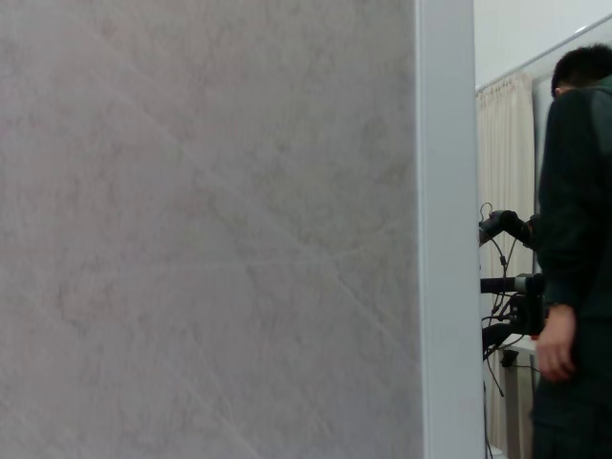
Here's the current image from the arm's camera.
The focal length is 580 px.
Q: Camera-to-white pillar at 445,229 range? Report lengths in cm.
A: 54.4 centimeters
Q: depth of the point at 117,242
Report lengths in cm.
A: 49.1 centimeters
Q: Depth of the point at 30,345 from the viewer? Report lengths in cm.
A: 47.2 centimeters
Q: In this picture, how far from the camera is the point at 145,275? Report lengths in cm.
A: 49.4 centimeters
Q: What distance is the point at 507,161 from the camera at? Report lengths in cm.
A: 288.2 centimeters
